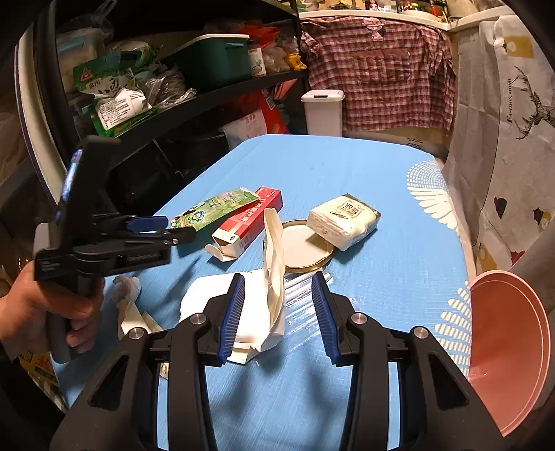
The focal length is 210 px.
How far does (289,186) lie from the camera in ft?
1.098

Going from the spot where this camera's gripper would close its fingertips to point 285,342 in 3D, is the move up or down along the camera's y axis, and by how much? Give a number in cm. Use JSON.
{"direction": "down", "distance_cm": 6.1}

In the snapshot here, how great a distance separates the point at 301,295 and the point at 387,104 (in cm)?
113.5

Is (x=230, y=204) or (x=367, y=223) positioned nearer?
(x=367, y=223)

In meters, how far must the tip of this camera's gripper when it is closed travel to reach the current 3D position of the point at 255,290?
0.075

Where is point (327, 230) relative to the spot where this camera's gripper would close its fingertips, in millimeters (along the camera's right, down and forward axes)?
(50, -33, 82)

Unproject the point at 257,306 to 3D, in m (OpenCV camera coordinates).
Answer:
(-0.018, 0.071, 0.183)

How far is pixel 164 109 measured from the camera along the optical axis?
0.361 meters

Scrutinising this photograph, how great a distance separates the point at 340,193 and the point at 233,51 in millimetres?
536

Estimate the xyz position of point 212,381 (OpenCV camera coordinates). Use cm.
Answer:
(-5.5, 13.0, 14.0)

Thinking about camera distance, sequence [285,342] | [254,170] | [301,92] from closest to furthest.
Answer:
[285,342]
[254,170]
[301,92]

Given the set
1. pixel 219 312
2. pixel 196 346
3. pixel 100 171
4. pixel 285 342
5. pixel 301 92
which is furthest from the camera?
pixel 301 92

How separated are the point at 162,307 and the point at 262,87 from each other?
2.272 feet

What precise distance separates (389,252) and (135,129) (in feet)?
1.356

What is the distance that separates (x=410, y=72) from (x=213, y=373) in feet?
4.214

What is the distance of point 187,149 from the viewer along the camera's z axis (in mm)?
575

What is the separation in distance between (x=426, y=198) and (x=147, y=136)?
46.8 centimetres

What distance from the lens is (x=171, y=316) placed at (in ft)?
0.625

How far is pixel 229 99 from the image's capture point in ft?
1.548

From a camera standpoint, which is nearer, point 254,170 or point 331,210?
point 331,210

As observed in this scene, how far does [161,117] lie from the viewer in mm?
311

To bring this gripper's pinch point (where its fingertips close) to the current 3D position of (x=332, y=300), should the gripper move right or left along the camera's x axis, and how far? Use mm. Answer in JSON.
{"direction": "right", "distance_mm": 24}

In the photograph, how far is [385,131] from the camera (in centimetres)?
103.9

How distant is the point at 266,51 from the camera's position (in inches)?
26.09

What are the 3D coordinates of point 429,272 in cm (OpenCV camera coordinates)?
(16.3, 4.8, 18.2)

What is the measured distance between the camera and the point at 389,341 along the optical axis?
67 mm

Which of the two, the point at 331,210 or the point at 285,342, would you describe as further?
the point at 331,210
